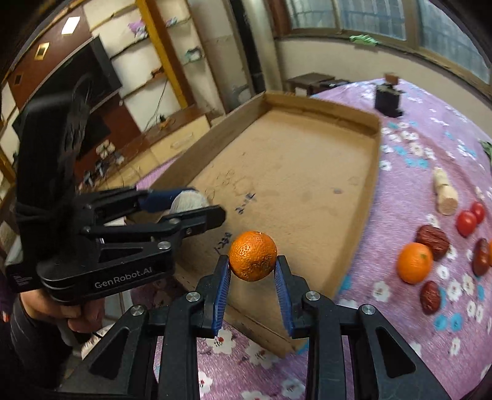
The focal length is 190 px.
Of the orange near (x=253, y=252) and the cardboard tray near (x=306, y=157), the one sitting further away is the cardboard tray.
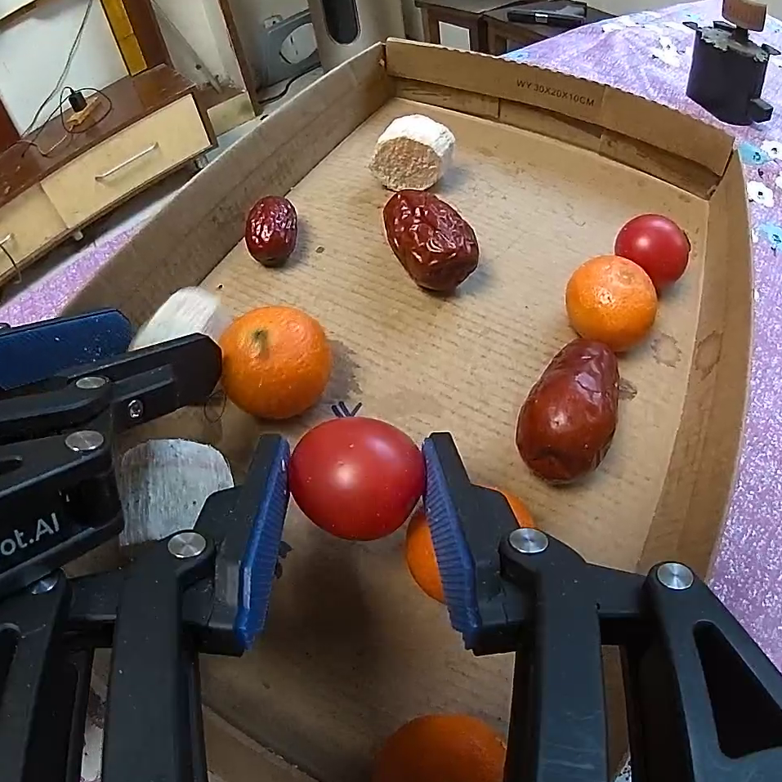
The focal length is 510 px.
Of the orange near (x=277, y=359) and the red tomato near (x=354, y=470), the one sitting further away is the orange.
